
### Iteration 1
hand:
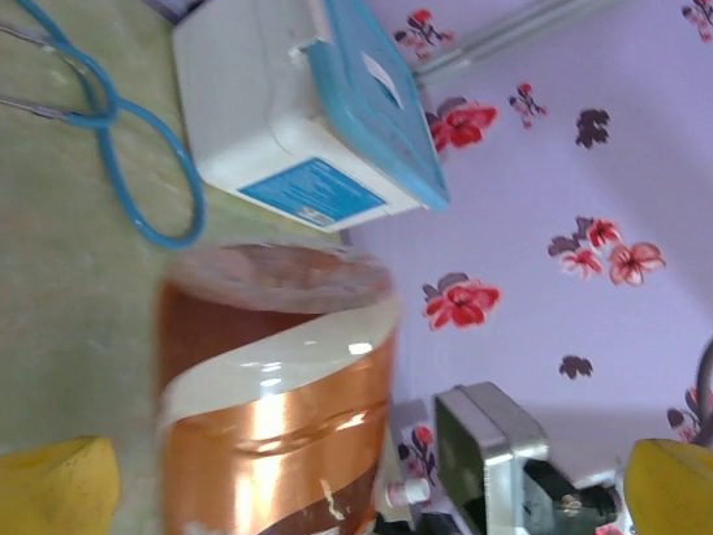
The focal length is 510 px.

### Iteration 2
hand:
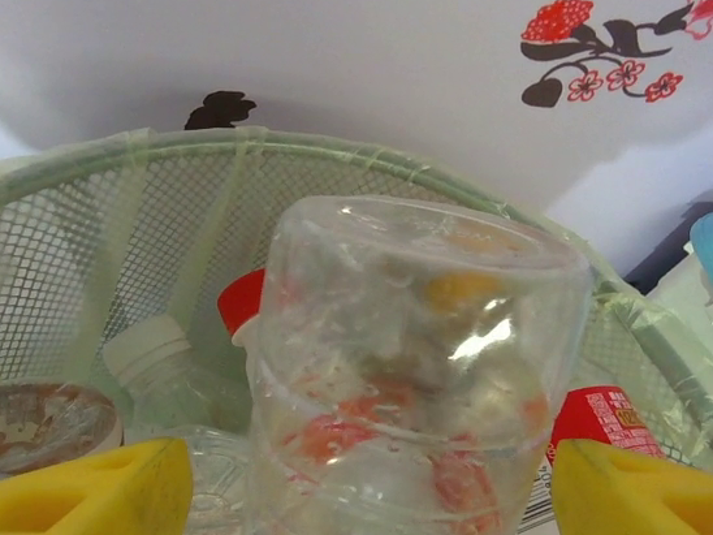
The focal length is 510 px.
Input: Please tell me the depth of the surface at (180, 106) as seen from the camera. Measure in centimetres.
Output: 24.4
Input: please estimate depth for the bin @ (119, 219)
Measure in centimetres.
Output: 19.2
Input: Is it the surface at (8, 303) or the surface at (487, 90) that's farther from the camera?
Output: surface at (487, 90)
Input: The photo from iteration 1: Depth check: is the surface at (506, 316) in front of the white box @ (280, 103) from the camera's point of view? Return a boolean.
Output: false
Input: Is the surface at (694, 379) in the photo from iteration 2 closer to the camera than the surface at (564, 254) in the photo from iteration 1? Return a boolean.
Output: true
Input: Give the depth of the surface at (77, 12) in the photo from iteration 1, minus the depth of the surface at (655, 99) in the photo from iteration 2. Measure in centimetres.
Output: 13.6
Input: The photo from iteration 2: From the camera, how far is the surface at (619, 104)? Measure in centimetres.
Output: 30.2
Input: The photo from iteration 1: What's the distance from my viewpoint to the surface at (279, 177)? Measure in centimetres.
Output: 52.5
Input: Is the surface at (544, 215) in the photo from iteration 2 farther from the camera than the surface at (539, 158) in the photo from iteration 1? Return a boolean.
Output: false
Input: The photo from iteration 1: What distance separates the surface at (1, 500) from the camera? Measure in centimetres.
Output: 6.5
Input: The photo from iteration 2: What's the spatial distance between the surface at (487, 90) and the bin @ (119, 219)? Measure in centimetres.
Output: 19.4
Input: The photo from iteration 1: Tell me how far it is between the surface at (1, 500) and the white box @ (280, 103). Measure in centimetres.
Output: 42.1
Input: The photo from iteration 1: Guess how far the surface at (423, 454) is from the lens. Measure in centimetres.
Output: 76.4
